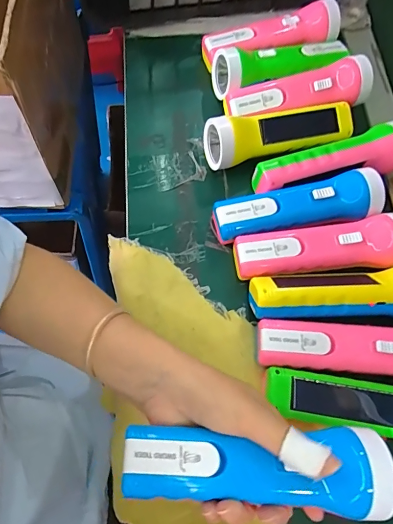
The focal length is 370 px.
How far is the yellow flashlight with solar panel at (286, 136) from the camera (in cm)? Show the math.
Edge pixels: (203, 146), (352, 117)
True span ≈ 16.9 cm
Span in the image = √((352 − 203)² + (146 − 117)²) = 152 px
Depth = focal length × true span ÷ span in the image = 370 × 16.9 ÷ 152 = 41.1 cm
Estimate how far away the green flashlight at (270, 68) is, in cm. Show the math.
Edge pixels: (212, 87), (344, 44)
True span ≈ 16.4 cm
Span in the image = √((344 − 212)² + (87 − 44)²) = 139 px
Depth = focal length × true span ÷ span in the image = 370 × 16.4 ÷ 139 = 43.7 cm
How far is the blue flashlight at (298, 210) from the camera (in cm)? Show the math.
Edge pixels: (211, 222), (384, 187)
True span ≈ 18.0 cm
Span in the image = √((384 − 211)² + (222 − 187)²) = 177 px
Depth = focal length × true span ÷ span in the image = 370 × 18.0 ÷ 177 = 37.6 cm
